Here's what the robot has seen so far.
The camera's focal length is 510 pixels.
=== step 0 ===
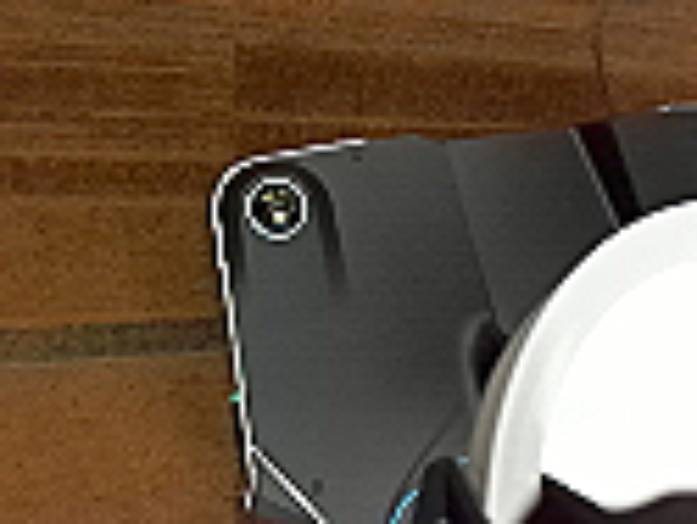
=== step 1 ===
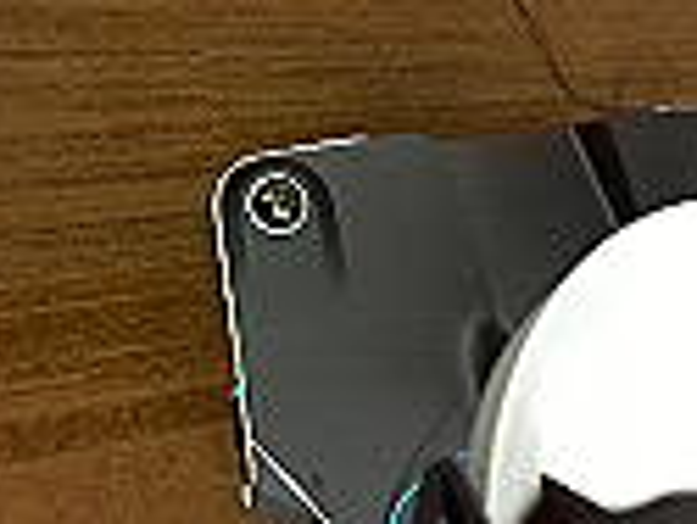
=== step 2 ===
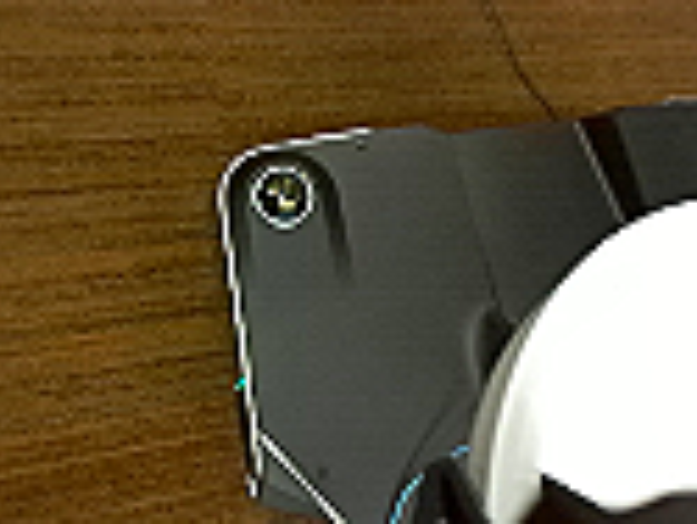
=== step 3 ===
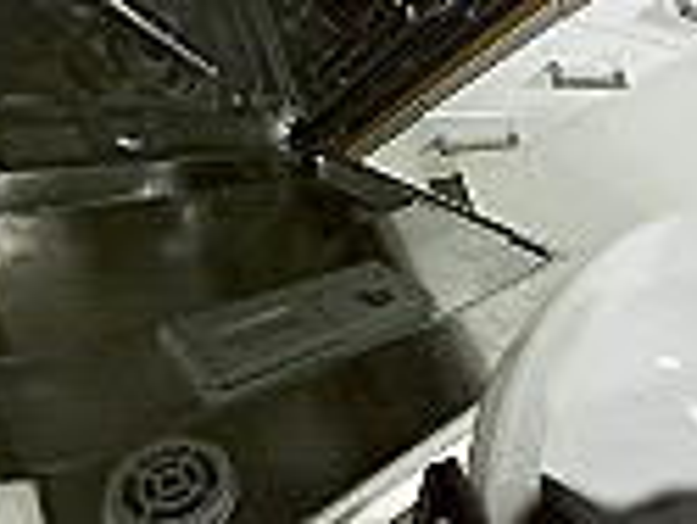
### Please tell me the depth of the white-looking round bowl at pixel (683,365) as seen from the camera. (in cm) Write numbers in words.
Fifteen centimetres.

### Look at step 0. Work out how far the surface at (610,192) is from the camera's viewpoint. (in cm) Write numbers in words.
Fifty-three centimetres.

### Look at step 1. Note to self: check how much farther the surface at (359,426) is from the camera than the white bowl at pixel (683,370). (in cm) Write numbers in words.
Twenty-nine centimetres.

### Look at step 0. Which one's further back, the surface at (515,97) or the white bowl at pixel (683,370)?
The surface at (515,97).

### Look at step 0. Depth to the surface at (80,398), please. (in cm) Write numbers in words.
Sixty-seven centimetres.

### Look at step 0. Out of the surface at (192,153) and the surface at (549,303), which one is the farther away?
The surface at (192,153).

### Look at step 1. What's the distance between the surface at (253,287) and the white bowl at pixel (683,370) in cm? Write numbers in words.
Thirty-five centimetres.

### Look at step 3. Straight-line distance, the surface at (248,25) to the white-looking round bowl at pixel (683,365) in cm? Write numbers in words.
Ninety-four centimetres.

